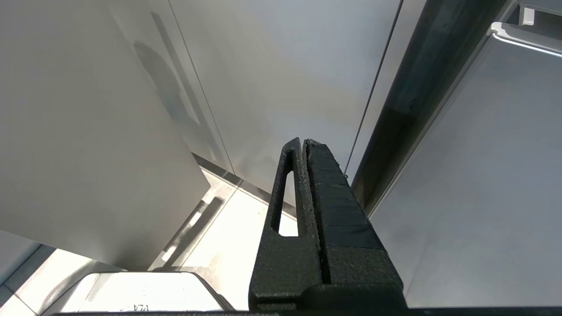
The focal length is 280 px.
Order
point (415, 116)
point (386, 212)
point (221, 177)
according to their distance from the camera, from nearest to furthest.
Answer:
point (415, 116) → point (386, 212) → point (221, 177)

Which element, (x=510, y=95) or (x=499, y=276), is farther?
(x=499, y=276)

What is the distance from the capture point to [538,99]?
161mm

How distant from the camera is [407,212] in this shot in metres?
0.324

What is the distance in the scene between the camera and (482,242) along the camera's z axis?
288 mm

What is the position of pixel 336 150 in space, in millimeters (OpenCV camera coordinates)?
(86, -14, 457)

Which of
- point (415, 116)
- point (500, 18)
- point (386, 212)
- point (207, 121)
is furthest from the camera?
point (207, 121)

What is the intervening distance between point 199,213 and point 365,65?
2.544ft

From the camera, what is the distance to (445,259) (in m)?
0.355

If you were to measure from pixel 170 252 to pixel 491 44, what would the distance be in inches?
36.41

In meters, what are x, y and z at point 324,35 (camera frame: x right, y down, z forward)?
(0.044, -0.131, 0.298)

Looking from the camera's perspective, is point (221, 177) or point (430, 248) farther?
point (221, 177)

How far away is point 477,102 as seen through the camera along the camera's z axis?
18.2 centimetres

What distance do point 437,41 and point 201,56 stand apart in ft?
1.155

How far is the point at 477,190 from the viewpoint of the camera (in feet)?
0.785

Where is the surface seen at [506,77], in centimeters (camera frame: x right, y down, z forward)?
(12.9, -4.7, 16.1)

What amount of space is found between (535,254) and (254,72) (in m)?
0.382

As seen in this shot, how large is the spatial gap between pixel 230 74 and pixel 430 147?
1.081 feet

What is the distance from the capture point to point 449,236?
12.32 inches

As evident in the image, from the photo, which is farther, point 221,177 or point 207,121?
point 221,177

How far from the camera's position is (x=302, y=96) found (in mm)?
395

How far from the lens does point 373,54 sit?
0.927 ft

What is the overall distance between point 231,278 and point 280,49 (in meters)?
0.697
